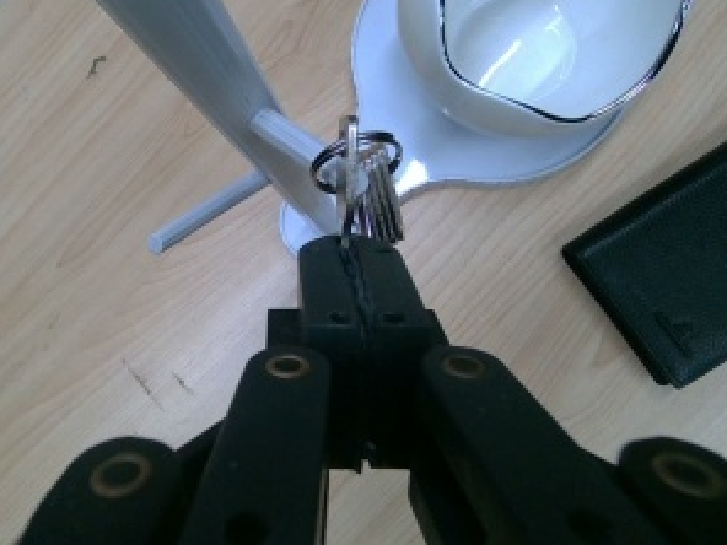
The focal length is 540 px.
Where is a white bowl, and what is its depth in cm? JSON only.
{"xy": [541, 35], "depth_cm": 30.9}
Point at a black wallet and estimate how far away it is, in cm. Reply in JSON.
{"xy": [693, 263], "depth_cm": 28.5}
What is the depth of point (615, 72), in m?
0.270
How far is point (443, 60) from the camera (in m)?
0.243
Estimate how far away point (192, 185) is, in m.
0.354
